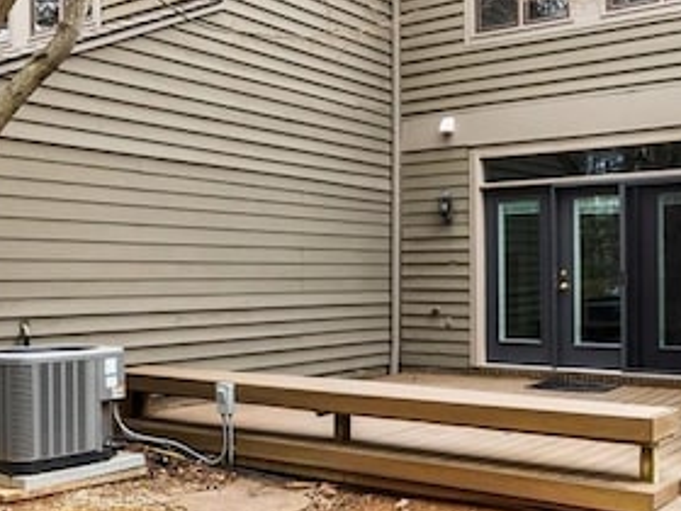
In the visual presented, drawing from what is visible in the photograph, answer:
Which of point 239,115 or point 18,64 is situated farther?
point 239,115

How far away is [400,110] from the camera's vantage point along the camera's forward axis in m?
9.04

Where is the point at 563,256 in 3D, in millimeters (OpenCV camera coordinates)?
(2135, 12, 7836)

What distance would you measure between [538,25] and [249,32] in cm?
276

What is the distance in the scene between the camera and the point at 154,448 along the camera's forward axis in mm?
6174

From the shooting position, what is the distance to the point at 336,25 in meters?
8.53

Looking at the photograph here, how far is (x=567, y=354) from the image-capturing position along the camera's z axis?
7.83m

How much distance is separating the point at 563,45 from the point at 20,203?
4887 millimetres

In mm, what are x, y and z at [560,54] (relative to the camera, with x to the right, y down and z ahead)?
(2125, -1942, 7852)

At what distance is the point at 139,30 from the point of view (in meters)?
6.72

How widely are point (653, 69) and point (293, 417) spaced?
14.4ft

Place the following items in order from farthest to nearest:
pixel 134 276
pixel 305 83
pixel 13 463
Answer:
pixel 305 83, pixel 134 276, pixel 13 463

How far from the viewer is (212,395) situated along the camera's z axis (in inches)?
233

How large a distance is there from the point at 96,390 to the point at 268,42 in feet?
12.1

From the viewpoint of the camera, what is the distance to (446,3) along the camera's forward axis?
871 cm

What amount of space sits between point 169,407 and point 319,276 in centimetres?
213

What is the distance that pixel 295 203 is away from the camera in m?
8.06

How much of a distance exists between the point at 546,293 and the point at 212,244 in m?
3.13

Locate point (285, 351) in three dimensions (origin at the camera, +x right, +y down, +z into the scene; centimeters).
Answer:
(-47, 87, 793)

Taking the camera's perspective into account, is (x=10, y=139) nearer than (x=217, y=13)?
Yes

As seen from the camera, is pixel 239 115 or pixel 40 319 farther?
pixel 239 115

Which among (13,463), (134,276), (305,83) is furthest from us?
(305,83)

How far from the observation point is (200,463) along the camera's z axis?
19.4 ft
